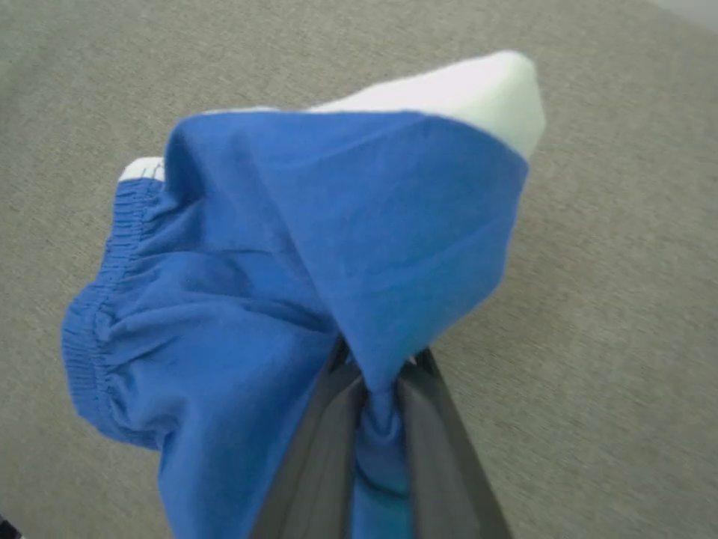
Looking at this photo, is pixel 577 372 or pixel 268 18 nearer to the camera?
pixel 577 372

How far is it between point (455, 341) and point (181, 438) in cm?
12.0

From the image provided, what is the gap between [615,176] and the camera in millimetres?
188

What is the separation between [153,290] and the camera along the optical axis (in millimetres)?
129

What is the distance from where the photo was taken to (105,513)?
0.634 ft

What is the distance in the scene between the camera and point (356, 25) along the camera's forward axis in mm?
227

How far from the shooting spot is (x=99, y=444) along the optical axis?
19.4 centimetres

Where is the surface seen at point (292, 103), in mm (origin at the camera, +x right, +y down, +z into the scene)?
(-39, -96, 214)

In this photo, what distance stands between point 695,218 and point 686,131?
0.180ft

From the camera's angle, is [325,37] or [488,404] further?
[325,37]

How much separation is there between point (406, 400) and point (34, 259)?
0.24 metres

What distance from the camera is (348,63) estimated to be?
219mm

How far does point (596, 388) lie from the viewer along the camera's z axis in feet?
0.54

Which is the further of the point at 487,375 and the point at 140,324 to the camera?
the point at 487,375

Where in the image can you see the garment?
(293, 269)

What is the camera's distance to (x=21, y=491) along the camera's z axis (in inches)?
8.21

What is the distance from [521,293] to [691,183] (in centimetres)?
11.8

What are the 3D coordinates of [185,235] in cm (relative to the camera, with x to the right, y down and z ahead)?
(-6.5, -1.3, 14.1)
